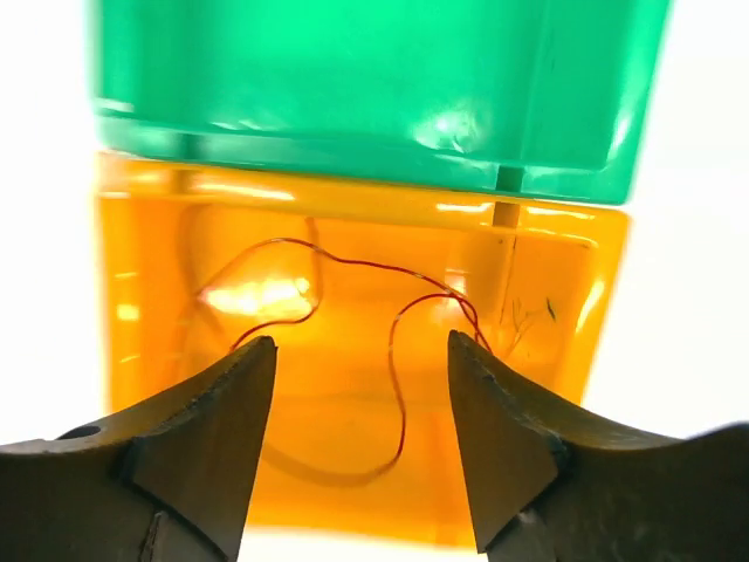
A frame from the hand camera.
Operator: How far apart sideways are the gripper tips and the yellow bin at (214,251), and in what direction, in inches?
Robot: left: 2.6 in
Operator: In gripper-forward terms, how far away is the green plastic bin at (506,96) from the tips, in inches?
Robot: about 4.0 in
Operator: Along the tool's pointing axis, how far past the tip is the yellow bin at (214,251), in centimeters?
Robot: about 6.4 cm
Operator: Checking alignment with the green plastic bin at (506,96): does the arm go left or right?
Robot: right
